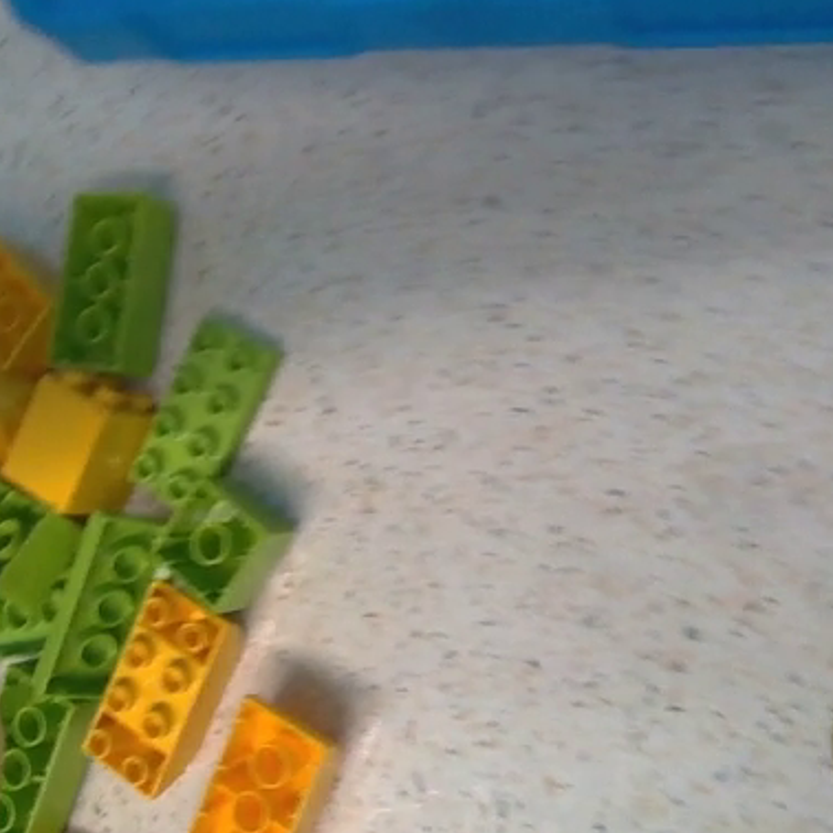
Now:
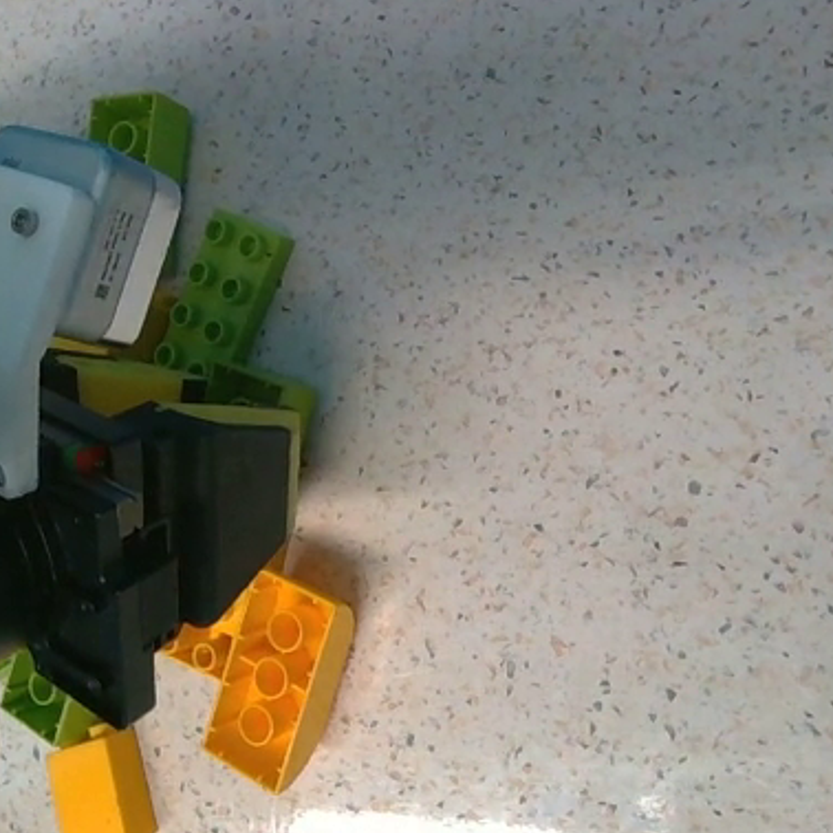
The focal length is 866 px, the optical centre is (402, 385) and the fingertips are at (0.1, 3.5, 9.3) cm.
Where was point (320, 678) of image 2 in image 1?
[302, 818]
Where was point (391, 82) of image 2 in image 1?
[389, 199]
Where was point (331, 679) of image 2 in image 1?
[313, 814]
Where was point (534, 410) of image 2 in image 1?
[531, 546]
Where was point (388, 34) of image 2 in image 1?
[387, 151]
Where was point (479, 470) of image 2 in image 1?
[473, 602]
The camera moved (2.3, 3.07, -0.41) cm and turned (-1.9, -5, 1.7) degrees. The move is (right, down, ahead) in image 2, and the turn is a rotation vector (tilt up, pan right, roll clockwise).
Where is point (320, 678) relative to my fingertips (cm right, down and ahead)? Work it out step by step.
Same point in image 1: (302, 818)
Lens distortion: small
Corrected for the turn = (302, 818) rotated by (1.9, 5, -1.7) degrees = (391, 782)
Shift in y = 782 - 678 = 104 px
Pixels from centre = 782 - 385 = 397 px
Depth = (focal length * move down - pixels from centre * move ahead) / shift = (866 * 3.07 - 397 * (-0.41)) / 104 = (2658.62 - (-162.77)) / 104 = 2821.39 / 104 = 27.1 cm
Right of the camera = (x - centre x) * depth / focal length = (320 - 402) * 27.1 / 866 = -2.6 cm
Down from the camera = (y - centre y) * depth / focal length = (678 - 385) * 27.1 / 866 = 9.2 cm
Offset = (right, down, depth) - fingertips = (-2.6, 9.2, 27.1) - (0.1, 3.5, 9.3) = (-2.7, 5.7, 17.8) cm
Would the fingertips close on that exact spot? no
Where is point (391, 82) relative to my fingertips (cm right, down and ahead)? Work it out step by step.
Same point in image 1: (389, 199)
Lens distortion: small
Corrected for the turn = (389, 199) rotated by (1.9, 5, -1.7) degrees = (459, 168)
Shift in y = 168 - 82 = 86 px
Pixels from centre = 168 - 385 = -217 px
Depth = (focal length * move down - pixels from centre * move ahead) / shift = (866 * 3.07 - (-217) * (-0.41)) / 86 = (2658.62 - 88.97) / 86 = 2569.65 / 86 = 29.9 cm
Right of the camera = (x - centre x) * depth / focal length = (391 - 402) * 29.9 / 866 = -0.4 cm
Down from the camera = (y - centre y) * depth / focal length = (82 - 385) * 29.9 / 866 = -10.5 cm
Offset = (right, down, depth) - fingertips = (-0.4, -10.5, 29.9) - (0.1, 3.5, 9.3) = (-0.5, -14.0, 20.6) cm
Would the fingertips close on that exact spot? no
